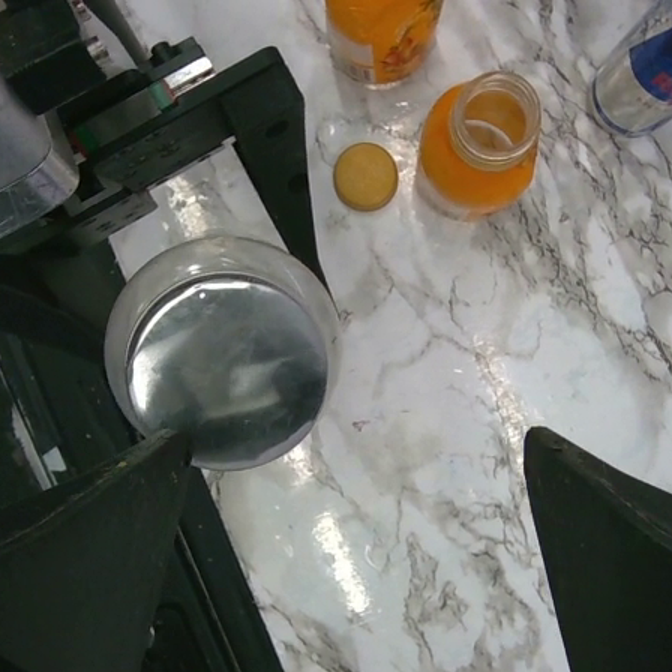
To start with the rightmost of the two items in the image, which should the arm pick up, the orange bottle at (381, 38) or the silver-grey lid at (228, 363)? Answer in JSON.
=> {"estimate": "the orange bottle"}
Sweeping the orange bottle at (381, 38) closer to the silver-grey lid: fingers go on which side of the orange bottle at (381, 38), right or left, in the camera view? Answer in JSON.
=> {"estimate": "right"}
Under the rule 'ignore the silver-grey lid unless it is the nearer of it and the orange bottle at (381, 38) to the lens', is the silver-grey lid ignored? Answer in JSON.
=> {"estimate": "no"}
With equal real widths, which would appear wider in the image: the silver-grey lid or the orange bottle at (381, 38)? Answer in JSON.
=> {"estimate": "the silver-grey lid"}
